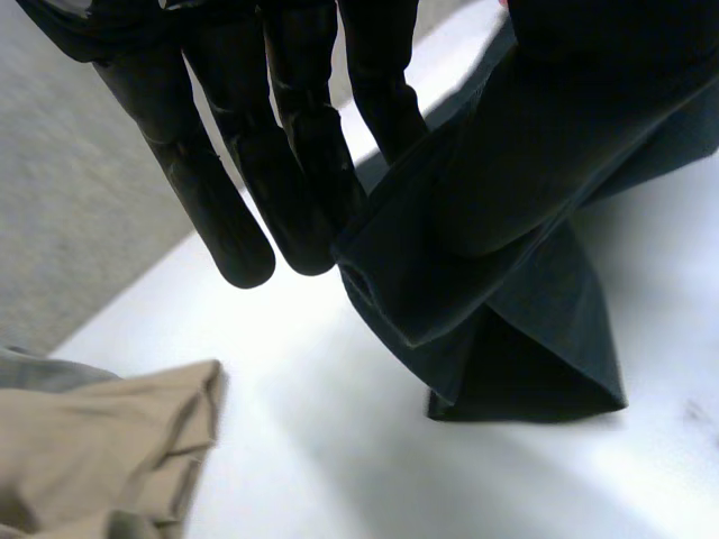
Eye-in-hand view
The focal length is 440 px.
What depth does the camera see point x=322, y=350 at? 327 mm.
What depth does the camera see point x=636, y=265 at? 251 mm.
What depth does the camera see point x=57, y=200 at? 587 mm.
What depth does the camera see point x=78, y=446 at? 307 mm.
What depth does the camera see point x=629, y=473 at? 184 mm.
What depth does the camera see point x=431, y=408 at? 248 mm.
